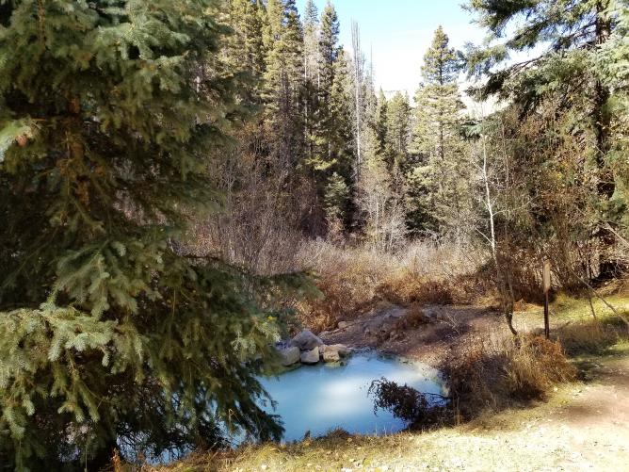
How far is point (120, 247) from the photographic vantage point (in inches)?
110

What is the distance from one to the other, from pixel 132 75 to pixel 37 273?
5.48ft

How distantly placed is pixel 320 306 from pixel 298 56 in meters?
21.0

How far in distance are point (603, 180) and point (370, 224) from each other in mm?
15158

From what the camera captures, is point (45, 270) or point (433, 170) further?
point (433, 170)

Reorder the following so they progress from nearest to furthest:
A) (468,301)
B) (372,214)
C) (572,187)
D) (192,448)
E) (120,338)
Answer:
(120,338), (192,448), (572,187), (468,301), (372,214)

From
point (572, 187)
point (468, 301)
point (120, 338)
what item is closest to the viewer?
point (120, 338)

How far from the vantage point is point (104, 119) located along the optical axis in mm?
2914

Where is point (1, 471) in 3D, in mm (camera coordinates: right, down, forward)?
(-2101, 1579, 2889)

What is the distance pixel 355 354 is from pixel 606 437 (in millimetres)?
5623

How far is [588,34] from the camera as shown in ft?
32.6

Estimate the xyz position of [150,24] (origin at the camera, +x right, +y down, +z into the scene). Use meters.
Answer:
(-0.95, -1.23, 2.50)

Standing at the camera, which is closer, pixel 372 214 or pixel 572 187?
pixel 572 187

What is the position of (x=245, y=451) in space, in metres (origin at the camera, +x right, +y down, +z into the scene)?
(-0.60, 1.88, 3.76)

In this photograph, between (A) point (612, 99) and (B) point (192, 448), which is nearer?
(B) point (192, 448)

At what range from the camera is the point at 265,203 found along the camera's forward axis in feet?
32.0

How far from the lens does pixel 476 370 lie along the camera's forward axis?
21.3ft

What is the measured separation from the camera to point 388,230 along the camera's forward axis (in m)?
22.1

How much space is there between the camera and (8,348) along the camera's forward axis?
2473mm

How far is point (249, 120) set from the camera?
355cm

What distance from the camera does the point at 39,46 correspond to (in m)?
2.48

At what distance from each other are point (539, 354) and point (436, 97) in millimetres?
24789

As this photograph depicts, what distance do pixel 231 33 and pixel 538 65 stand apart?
30.0ft
